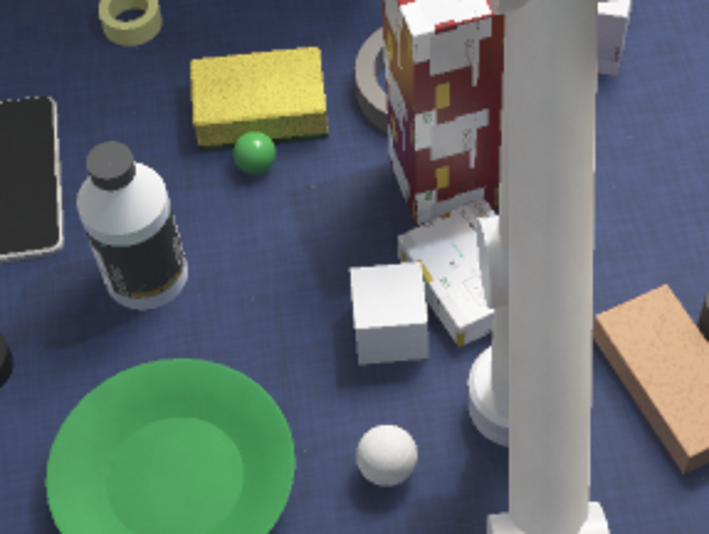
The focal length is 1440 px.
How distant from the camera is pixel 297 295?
1030 millimetres

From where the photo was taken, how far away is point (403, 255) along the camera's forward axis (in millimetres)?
1026

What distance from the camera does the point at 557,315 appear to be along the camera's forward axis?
26.28 inches

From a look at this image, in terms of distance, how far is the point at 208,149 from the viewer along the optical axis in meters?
1.103

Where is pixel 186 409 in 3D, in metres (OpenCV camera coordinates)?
(-0.114, 0.096, 0.976)

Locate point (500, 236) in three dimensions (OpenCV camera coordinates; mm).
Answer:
(81, -17, 800)

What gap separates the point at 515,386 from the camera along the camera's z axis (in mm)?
687

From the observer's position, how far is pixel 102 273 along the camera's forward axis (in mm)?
1013

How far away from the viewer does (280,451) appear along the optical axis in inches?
37.05

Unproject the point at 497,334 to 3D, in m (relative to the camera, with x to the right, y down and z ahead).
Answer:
(0.087, 0.041, 0.877)

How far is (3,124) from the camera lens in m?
1.120

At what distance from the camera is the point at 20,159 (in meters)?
1.100
